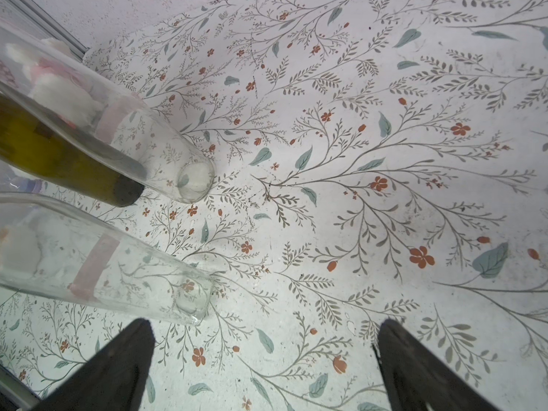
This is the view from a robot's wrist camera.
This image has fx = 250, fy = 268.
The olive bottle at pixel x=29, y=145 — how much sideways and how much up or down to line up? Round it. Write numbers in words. Eleven inches to the left, then zero inches up.
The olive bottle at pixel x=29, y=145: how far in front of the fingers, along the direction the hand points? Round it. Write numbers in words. Nine inches.
